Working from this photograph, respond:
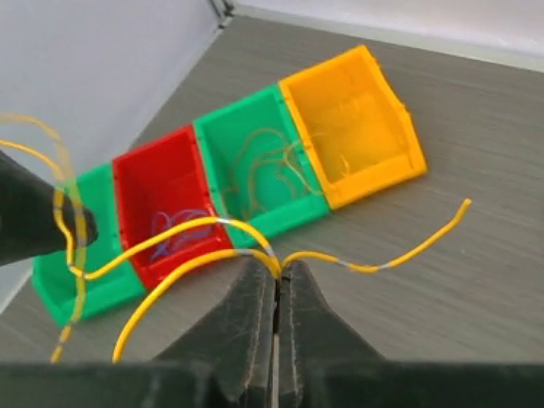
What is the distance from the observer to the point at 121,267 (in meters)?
0.749

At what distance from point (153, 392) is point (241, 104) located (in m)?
0.713

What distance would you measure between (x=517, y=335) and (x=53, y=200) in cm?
46.8

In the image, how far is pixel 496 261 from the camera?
589 mm

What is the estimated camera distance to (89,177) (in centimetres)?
76.0

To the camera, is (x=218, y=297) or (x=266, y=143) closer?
(x=218, y=297)

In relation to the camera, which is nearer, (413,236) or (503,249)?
(503,249)

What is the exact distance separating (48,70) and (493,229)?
62.9 centimetres

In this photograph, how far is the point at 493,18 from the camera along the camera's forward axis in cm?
71.9

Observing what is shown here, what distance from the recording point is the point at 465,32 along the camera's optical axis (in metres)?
0.767

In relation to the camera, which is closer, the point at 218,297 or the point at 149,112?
the point at 218,297

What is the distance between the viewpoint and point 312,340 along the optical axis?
91mm

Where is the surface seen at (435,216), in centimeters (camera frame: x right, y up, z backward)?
(18.5, -1.4, -64.0)

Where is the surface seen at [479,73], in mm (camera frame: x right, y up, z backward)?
(268, 169, -727)

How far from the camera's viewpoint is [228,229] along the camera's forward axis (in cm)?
66.5

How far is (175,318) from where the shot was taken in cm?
68.8

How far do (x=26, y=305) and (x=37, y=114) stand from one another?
268 millimetres
